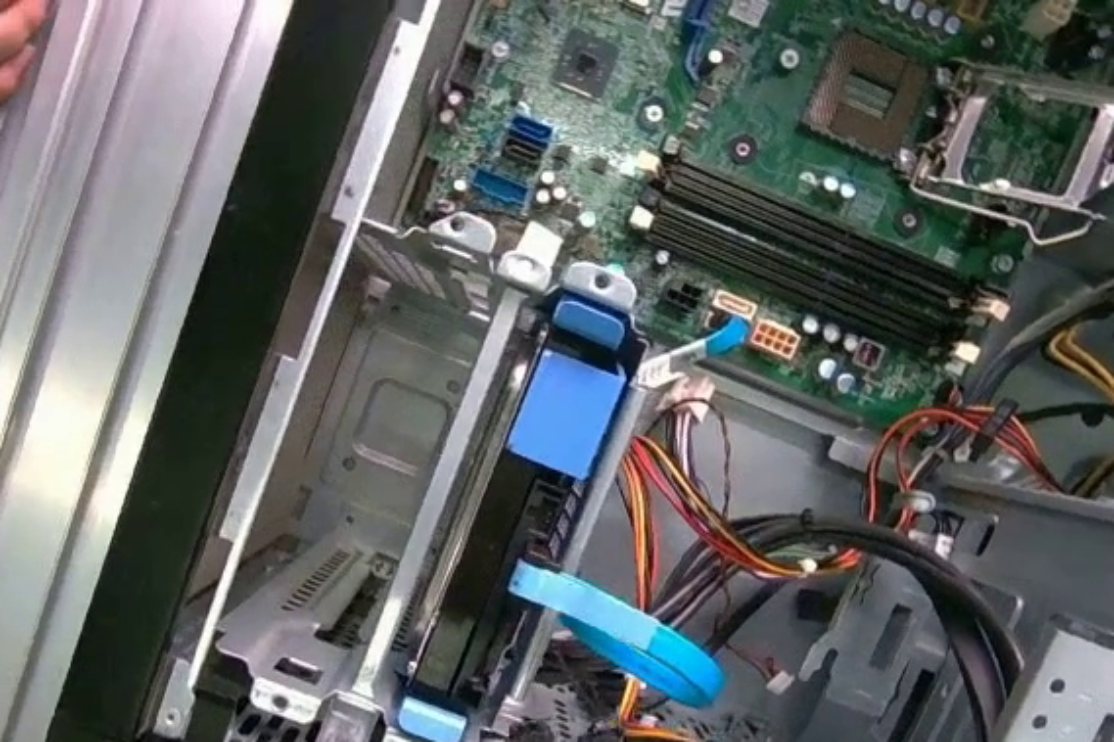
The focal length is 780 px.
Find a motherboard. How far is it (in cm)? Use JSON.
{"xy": [715, 147], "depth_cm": 32.2}
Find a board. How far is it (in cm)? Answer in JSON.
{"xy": [633, 96], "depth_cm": 31.9}
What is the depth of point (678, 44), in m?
0.317
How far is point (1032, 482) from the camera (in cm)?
30.0
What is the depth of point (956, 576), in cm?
25.7
